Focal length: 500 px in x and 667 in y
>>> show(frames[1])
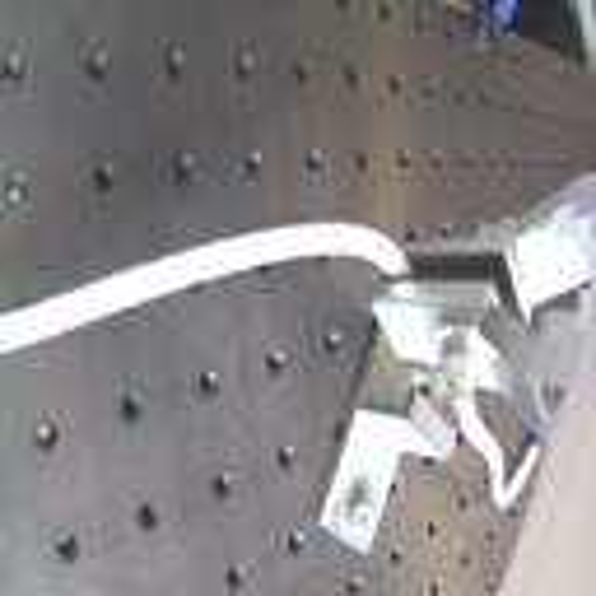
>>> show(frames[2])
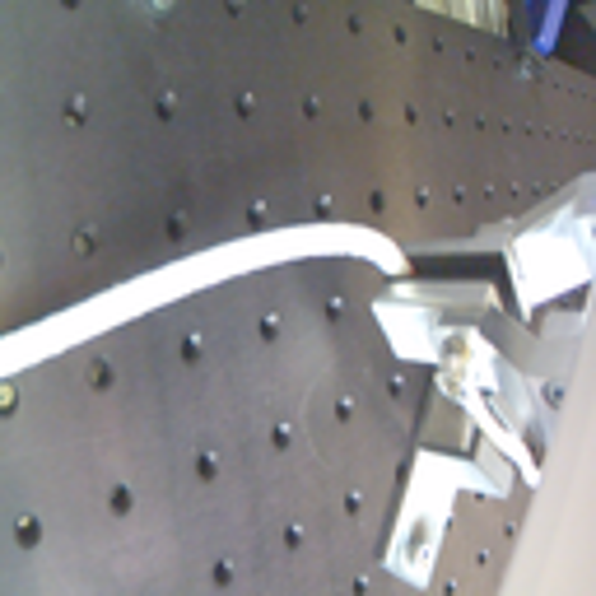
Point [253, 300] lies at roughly 14 centimetres from the camera.
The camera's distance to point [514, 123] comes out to 23 centimetres.
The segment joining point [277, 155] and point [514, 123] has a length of 15 centimetres.
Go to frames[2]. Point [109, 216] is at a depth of 12 centimetres.
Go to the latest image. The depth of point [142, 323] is 12 centimetres.
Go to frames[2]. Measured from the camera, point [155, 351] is 12 centimetres away.
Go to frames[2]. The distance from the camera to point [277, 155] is 15 centimetres.
